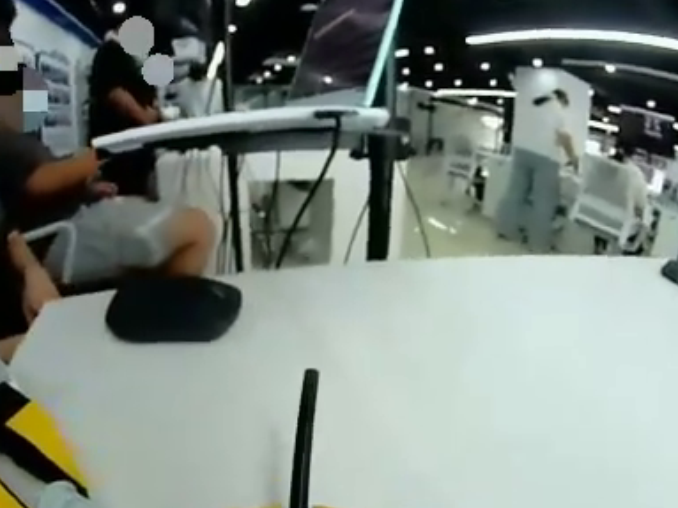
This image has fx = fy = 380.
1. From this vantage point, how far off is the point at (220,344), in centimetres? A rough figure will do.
That's 23 centimetres.
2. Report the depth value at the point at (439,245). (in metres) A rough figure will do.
Somewhere near 2.69 metres.
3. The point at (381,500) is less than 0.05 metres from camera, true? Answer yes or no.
No
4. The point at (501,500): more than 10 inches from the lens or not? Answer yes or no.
No
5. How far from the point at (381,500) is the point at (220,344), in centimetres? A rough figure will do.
Roughly 14 centimetres in a straight line.
